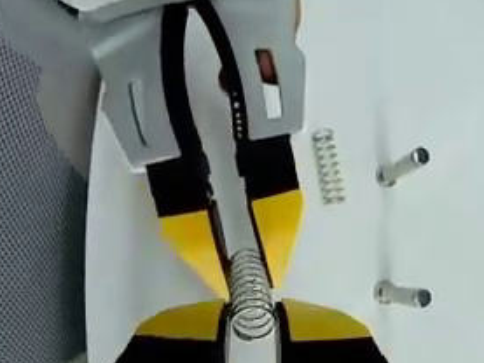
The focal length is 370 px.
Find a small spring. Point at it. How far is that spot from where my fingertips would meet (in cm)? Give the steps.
Where the fingertips would meet: at (249, 313), depth ≈ 12.5 cm
Small spring: at (332, 191), depth ≈ 25.3 cm
Ahead = object depth − fingertip depth = 25.3 − 12.5 = 12.8 cm
Right of the fingertips ≈ 6.2 cm
Down from the fingertips ≈ -2.9 cm
Total distance = √(ahead² + right² + down²) = √(12.8² + 6.2² + (-2.9)²) = 14.5 cm
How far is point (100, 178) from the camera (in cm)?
25.6
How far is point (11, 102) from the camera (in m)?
0.21
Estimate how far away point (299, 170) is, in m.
0.26
